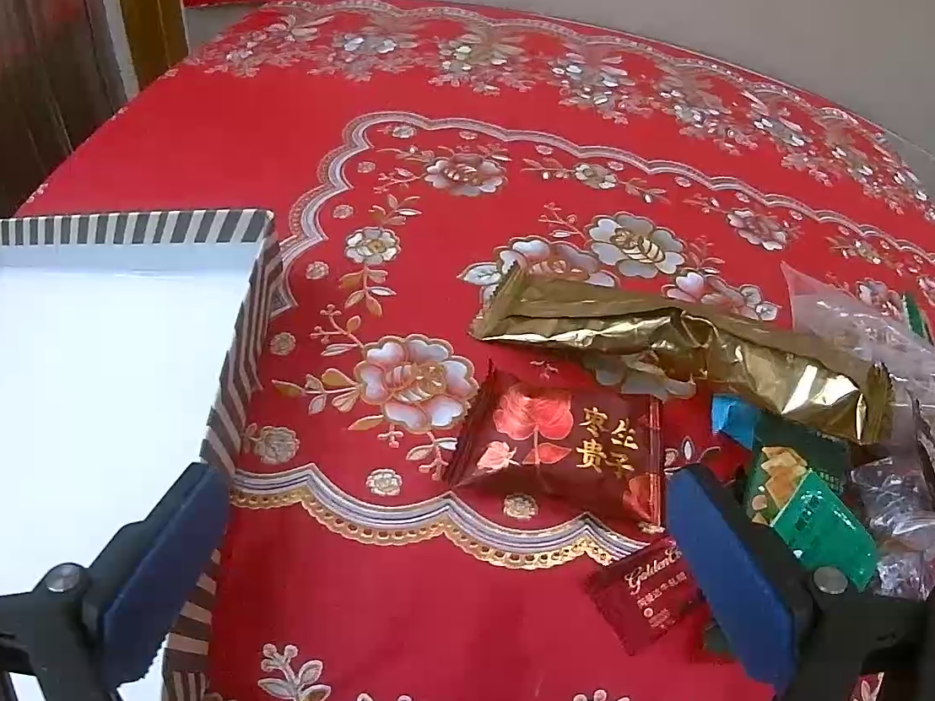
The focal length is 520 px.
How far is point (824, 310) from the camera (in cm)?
18.2
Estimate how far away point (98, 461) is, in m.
0.167
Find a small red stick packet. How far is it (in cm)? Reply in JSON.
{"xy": [642, 592], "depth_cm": 15.4}
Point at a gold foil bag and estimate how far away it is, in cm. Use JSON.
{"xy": [791, 375], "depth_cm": 15.9}
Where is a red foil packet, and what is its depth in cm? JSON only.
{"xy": [586, 448], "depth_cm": 17.2}
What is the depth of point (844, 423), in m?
0.144
